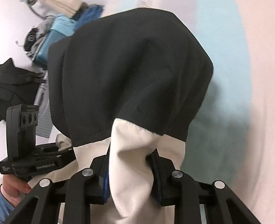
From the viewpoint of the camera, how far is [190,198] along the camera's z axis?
2.29 inches

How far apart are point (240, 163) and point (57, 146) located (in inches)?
12.96

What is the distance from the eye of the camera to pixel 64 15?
2.380 ft

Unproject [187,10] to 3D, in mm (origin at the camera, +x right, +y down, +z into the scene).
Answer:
(179, -355, 388)

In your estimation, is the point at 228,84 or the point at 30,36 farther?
the point at 30,36

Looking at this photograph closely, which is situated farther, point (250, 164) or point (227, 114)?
point (227, 114)

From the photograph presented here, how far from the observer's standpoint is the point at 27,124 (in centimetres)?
14.6

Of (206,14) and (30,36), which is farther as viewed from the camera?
(30,36)

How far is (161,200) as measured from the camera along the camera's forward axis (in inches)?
2.52

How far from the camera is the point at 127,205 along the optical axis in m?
0.071

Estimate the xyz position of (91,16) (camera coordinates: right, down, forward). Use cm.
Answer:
(-30.4, -62.7, 75.7)

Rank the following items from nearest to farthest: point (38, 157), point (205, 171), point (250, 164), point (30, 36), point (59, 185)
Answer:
1. point (59, 185)
2. point (38, 157)
3. point (250, 164)
4. point (205, 171)
5. point (30, 36)

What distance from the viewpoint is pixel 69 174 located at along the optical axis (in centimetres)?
15.1

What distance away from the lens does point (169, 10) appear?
435 mm

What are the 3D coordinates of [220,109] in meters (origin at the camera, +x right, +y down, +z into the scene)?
(0.175, -0.005, 0.265)

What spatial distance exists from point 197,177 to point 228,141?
9.7cm

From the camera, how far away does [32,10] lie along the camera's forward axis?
0.698m

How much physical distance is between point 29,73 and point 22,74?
64 mm

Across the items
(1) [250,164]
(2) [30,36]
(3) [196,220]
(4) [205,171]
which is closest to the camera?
(3) [196,220]

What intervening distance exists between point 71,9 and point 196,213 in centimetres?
108.2

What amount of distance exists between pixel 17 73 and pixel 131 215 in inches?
39.35

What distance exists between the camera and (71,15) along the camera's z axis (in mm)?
734

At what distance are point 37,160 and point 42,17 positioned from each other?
4.010 feet
